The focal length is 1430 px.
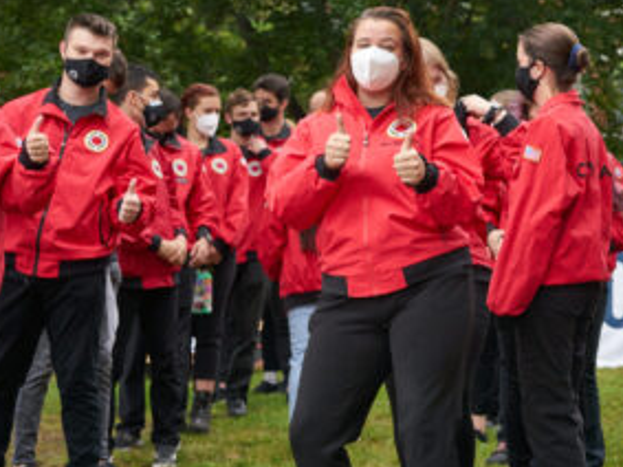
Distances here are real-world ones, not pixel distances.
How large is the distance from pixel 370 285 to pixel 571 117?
1304mm

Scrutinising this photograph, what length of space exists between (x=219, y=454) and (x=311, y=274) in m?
2.82

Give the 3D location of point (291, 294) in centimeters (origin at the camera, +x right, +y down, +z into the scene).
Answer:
(-9, 29, 684)

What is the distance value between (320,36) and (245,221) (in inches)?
528

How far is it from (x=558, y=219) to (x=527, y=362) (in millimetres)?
644

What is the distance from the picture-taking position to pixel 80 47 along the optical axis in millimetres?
7000

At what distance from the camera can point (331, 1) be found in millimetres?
21514

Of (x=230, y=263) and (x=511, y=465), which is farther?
(x=230, y=263)

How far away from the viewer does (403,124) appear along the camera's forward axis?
5.27 m

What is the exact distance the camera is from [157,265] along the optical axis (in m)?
8.31

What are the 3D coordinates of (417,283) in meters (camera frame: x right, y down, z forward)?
(0.38, 0.18, 5.13)

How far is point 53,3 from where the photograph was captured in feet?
73.8

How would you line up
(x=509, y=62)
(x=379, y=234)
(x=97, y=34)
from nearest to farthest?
(x=379, y=234) → (x=97, y=34) → (x=509, y=62)

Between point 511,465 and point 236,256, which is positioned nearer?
point 511,465

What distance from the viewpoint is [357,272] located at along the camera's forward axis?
5.15m

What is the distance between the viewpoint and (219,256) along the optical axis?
9379 mm

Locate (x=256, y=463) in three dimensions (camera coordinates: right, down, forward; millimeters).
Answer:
(-334, 1403, 8766)

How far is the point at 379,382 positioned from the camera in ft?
17.3

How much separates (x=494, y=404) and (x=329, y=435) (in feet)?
15.4

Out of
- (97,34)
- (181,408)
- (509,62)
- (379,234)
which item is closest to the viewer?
(379,234)

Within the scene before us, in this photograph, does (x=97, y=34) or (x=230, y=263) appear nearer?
(x=97, y=34)

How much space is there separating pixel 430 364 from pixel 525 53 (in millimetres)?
1678

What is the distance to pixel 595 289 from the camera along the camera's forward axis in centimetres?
612
